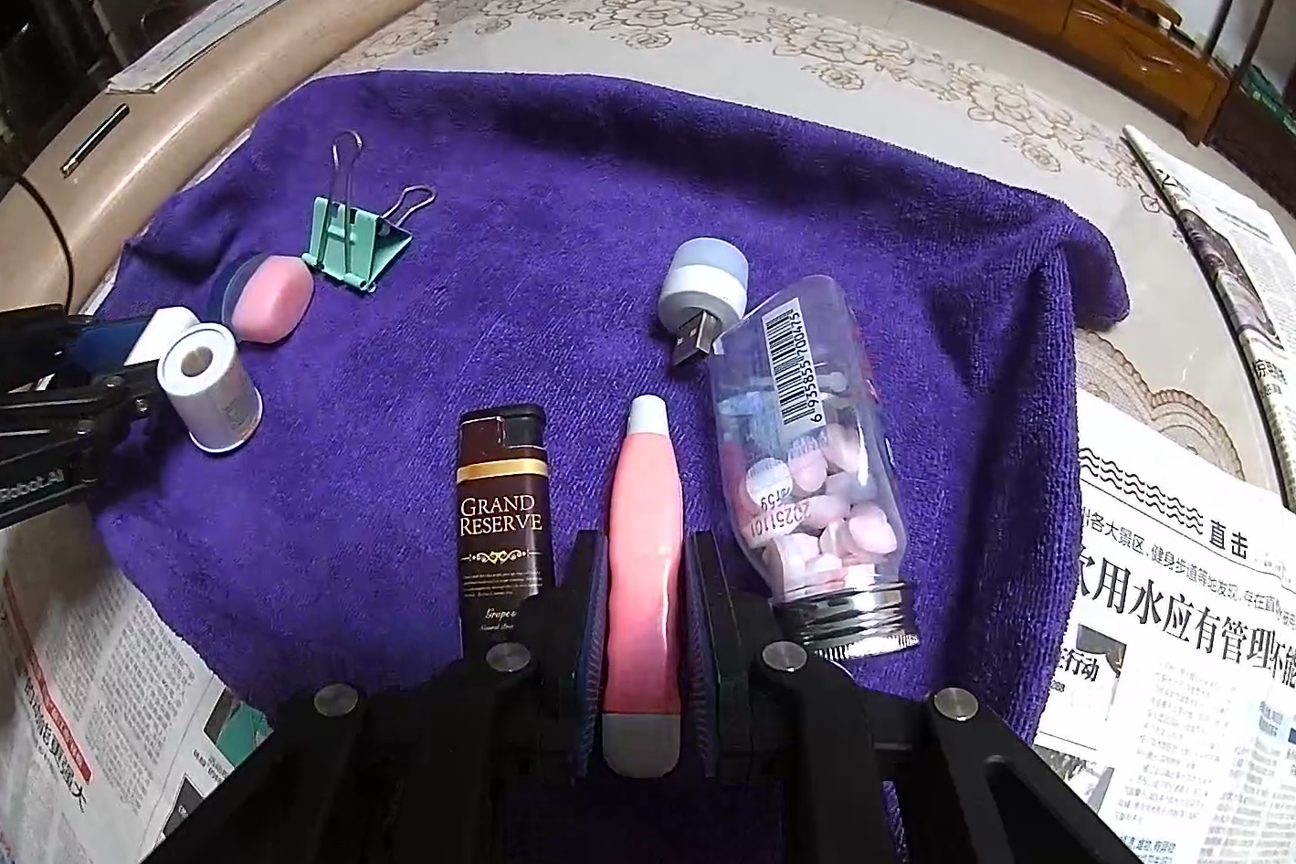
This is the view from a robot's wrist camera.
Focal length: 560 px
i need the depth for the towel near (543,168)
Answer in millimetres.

Approximately 199 millimetres.

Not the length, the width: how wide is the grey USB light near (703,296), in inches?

Close to 0.9 inches.

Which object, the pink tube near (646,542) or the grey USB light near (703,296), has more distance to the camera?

The grey USB light is deeper.

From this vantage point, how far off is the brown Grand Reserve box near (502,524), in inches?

It's roughly 4.8 inches from the lens.

